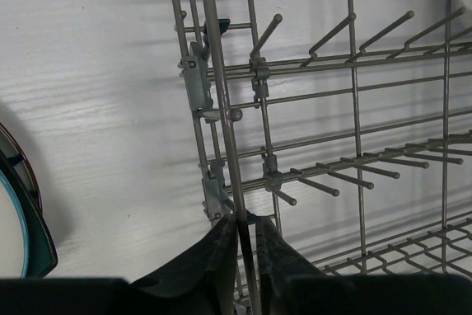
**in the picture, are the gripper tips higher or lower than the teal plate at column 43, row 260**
higher

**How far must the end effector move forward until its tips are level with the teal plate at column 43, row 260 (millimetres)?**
21

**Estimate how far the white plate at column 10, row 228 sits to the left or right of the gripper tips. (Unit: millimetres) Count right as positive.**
-166

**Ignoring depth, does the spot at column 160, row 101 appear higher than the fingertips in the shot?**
yes

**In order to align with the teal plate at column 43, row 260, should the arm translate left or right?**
left

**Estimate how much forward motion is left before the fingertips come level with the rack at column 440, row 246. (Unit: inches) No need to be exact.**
5

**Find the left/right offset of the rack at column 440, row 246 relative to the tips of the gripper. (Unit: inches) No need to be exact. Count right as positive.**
+9

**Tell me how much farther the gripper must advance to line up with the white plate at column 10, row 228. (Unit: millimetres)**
35

